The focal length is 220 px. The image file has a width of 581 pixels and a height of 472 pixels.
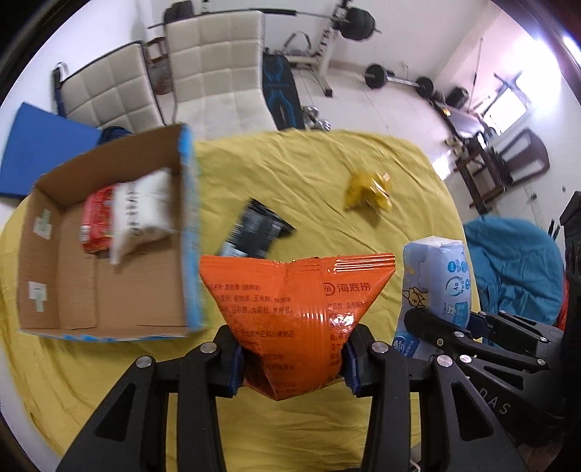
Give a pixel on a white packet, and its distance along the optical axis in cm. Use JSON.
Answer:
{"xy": [142, 211], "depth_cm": 23.1}

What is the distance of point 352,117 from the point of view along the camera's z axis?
1.44 metres

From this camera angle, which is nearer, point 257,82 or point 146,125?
point 146,125

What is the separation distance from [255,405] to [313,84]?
80.62 inches

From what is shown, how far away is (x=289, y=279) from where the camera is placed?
0.292 feet

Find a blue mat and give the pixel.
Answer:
(36, 153)

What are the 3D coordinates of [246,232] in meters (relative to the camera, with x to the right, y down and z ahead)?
(-0.063, -0.021, 0.307)

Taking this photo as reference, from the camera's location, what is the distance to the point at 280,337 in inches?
3.01

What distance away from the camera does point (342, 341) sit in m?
0.08

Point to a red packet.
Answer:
[96,222]

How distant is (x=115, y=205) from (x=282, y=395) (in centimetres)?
30.4

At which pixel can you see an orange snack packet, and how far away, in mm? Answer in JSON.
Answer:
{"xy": [296, 309], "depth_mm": 80}

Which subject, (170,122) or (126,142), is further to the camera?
(170,122)

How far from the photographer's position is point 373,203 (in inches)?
13.60

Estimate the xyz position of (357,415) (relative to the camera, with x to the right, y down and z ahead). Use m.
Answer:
(0.102, 0.262, 0.265)

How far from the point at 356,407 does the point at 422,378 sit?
0.958 ft

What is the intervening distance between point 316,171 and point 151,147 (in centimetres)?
26.6

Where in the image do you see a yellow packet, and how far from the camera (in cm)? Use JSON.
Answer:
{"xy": [369, 191], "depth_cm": 33.4}

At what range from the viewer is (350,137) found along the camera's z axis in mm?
410

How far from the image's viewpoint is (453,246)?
11.7 cm

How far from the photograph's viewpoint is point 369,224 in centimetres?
35.8

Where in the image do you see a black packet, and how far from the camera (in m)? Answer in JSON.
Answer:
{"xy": [254, 229], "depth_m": 0.308}

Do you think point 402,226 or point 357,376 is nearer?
point 357,376
